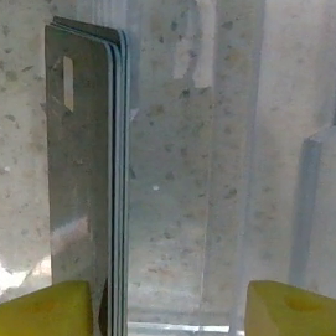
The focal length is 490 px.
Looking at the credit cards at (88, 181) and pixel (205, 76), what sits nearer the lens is the credit cards at (88, 181).
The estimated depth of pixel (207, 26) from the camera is 12 cm.
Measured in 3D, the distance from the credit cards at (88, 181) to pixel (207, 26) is 6 cm.
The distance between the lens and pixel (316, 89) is 13 cm.
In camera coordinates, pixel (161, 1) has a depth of 12 cm.
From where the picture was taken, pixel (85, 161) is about 9 cm away.
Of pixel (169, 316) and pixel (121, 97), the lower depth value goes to pixel (121, 97).
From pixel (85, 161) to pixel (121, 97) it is 2 cm.
